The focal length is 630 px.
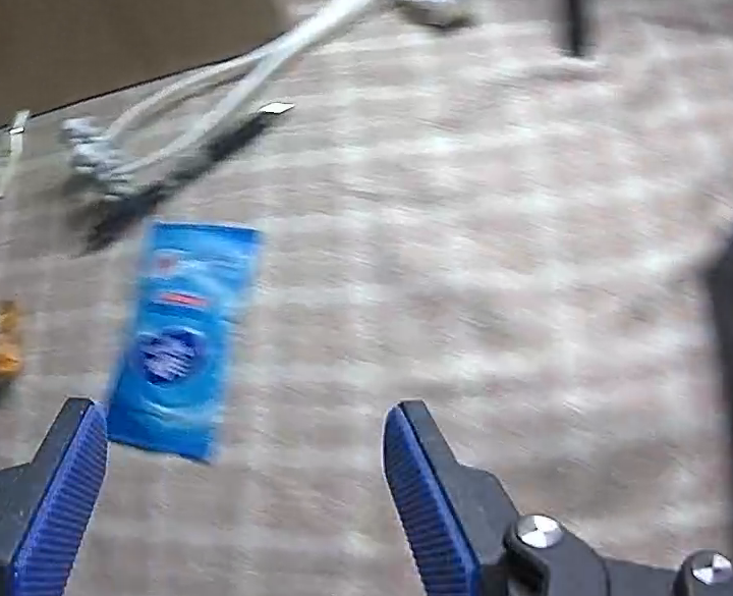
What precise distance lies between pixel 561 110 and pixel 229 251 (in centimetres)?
20.0

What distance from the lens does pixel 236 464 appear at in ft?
0.966

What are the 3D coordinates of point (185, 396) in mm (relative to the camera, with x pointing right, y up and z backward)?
(-92, -52, -312)

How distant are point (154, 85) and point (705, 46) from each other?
1.178ft

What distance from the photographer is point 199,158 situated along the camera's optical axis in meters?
0.362

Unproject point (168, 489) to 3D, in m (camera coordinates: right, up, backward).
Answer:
(-0.097, -0.099, -0.296)

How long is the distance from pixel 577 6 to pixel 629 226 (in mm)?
127

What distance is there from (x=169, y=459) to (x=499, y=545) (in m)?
0.257

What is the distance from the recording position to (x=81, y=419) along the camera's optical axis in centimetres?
10.2

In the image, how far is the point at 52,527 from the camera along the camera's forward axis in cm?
8.0

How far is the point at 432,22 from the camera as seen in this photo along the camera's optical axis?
36.2cm

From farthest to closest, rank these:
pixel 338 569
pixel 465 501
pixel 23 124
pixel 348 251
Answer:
pixel 23 124, pixel 348 251, pixel 338 569, pixel 465 501

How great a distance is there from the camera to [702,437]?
0.254m

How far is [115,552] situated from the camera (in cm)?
28.9

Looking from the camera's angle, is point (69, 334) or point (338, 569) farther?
point (69, 334)

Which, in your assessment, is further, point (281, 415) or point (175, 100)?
point (175, 100)

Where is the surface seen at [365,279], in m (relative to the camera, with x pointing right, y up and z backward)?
(0.000, 0.009, -0.315)

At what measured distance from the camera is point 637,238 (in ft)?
0.957

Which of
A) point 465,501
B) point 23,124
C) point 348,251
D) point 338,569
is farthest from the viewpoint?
point 23,124

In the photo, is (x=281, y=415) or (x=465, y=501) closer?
(x=465, y=501)

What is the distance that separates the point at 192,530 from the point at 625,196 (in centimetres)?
27.2

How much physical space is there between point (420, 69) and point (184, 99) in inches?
6.01

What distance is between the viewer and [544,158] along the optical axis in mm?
317
